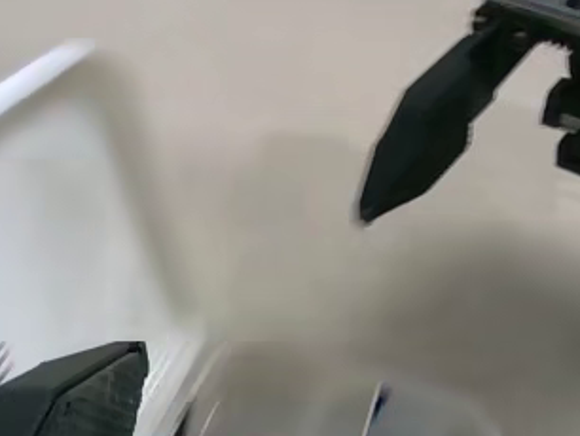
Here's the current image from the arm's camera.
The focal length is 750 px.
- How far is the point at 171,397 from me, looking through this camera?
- 0.204 m
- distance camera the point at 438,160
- 0.220 m
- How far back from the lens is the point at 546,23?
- 0.214 m
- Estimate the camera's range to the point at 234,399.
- 0.207 m
